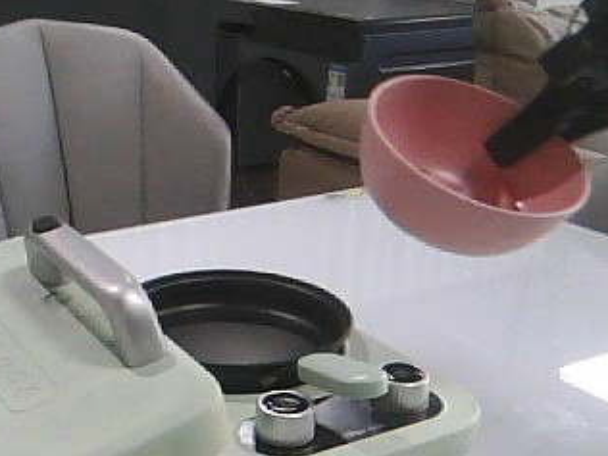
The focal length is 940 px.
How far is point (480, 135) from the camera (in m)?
0.578
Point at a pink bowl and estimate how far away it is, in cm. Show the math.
Position in the image: (506, 214)
Edges: (363, 128), (572, 212)
Size in the image = √((572 - 363)² + (212 - 128)²) = 225 px
Real size ≈ 12.6 cm
Distance from the camera = focal length · real size / size in the image = 940 · 12.6 / 225 = 52.6 cm
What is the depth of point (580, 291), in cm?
88.7
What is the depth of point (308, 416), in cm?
52.1
